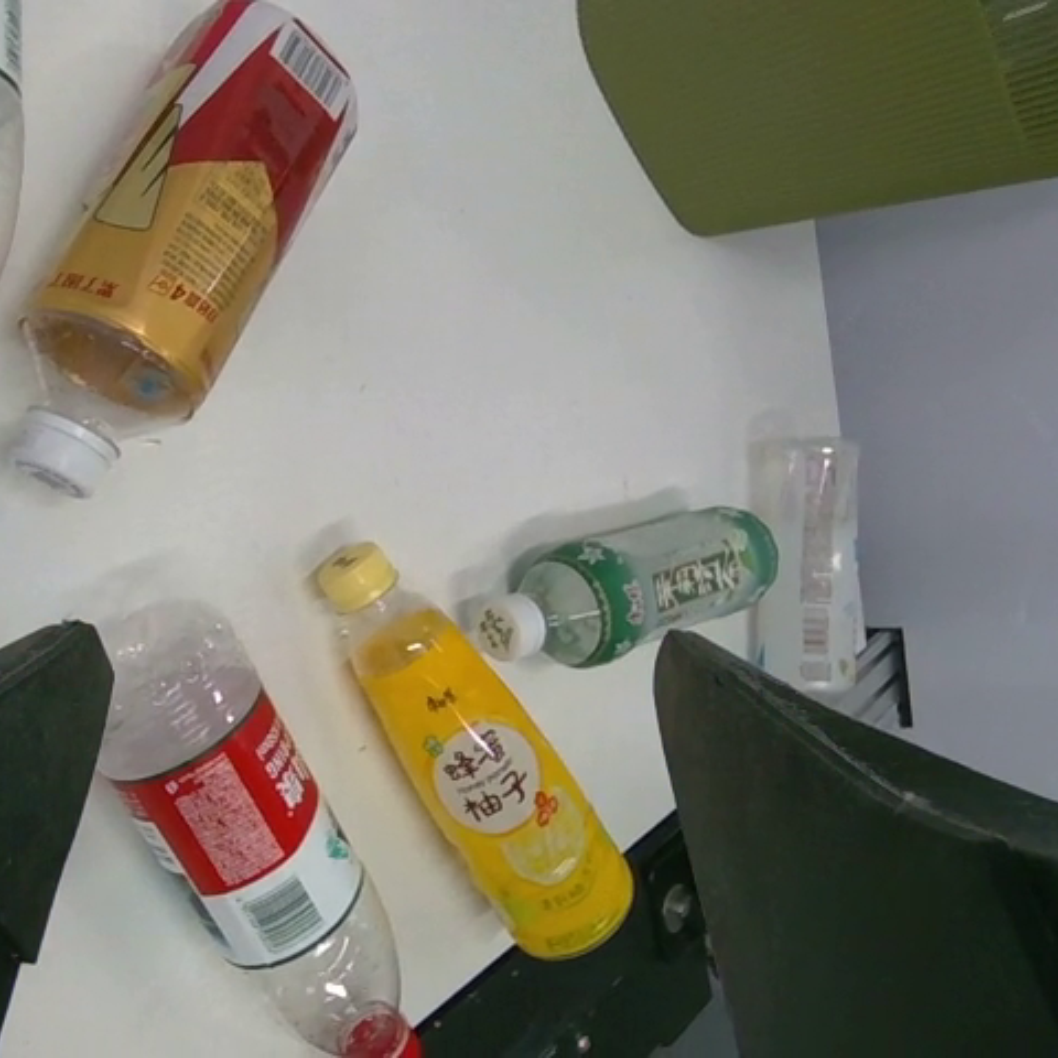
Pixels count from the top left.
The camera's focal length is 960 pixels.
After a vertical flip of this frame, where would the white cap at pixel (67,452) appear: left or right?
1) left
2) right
1
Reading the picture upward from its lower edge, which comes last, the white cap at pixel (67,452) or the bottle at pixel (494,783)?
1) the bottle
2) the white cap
2
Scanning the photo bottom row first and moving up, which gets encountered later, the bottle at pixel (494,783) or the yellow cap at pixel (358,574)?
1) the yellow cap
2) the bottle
1
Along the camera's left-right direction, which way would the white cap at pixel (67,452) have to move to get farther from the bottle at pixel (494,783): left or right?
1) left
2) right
1
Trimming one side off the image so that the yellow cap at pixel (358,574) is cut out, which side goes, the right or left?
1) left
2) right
1
